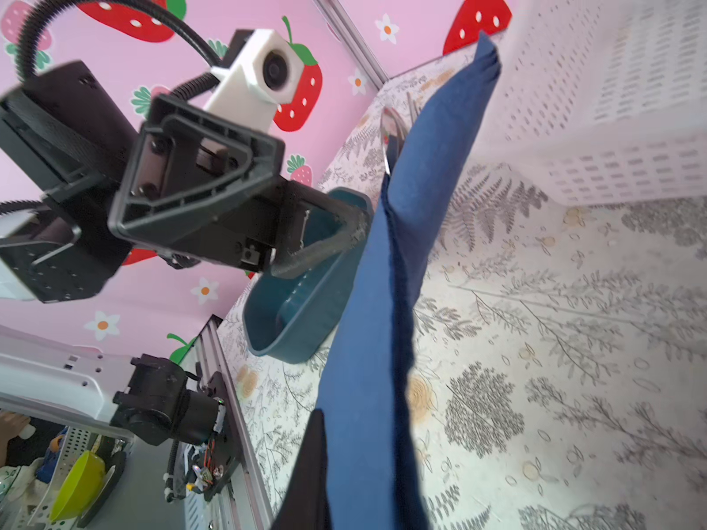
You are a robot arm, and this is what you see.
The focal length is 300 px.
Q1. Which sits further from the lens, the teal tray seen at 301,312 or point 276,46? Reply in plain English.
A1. The teal tray seen at 301,312 is the farther one.

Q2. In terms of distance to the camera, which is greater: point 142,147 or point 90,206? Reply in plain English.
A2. Point 90,206, I'd say.

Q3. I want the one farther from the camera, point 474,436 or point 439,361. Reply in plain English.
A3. Point 439,361 is the farther one.

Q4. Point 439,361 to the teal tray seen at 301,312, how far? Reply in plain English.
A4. Close to 15.6 centimeters.

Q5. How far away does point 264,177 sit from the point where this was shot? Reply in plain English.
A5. 11.1 centimeters or so.

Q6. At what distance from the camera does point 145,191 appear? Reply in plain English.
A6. Somewhere near 12.7 centimeters.

